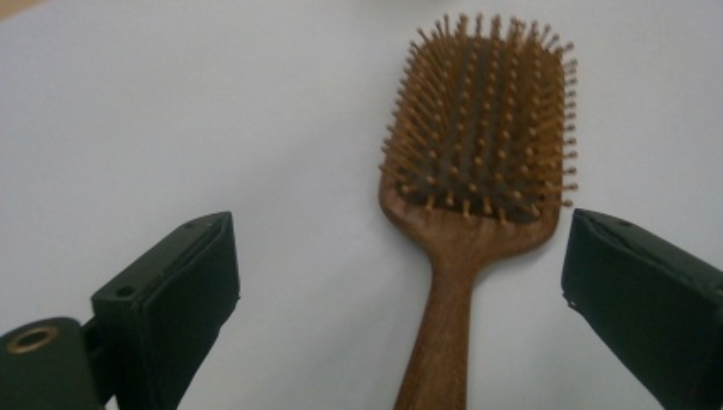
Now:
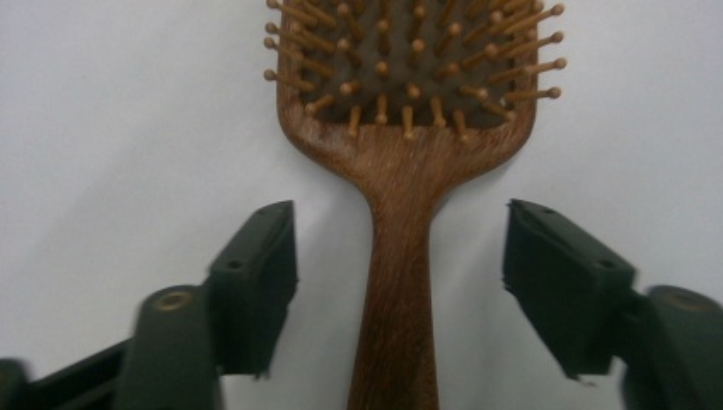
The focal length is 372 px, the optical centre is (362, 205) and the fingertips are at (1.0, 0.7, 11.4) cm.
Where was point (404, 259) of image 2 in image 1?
[452, 302]
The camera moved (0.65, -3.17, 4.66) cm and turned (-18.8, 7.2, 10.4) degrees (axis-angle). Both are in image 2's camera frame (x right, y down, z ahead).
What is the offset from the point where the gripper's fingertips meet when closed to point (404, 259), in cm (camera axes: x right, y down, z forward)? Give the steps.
Match in image 1: (452, 302)
Lens distortion: small
With the camera's turn undone = (452, 302) rotated by (18.8, -7.2, -10.4) degrees = (406, 165)
Shift in y = 165 − 259 = -94 px
Pixels from centre = 165 − 205 = -40 px
Depth = (focal length × move down − pixels from centre × move ahead) ÷ shift = (372 × (-3.17) − (-40) × 4.66) ÷ (-94) = (-1179.24 − (-186.4)) ÷ (-94) = -992.84 ÷ (-94) = 10.6 cm
Right of the camera = (x − centre x) × depth ÷ focal length = (404 − 362) × 10.6 ÷ 372 = 1.2 cm
Down from the camera = (y − centre y) × depth ÷ focal length = (259 − 205) × 10.6 ÷ 372 = 1.5 cm
Offset = (right, down, depth) − fingertips = (1.2, 1.5, 10.6) − (1.0, 0.7, 11.4) = (0.2, 0.8, -0.8) cm
Would the fingertips close on that exact spot? yes
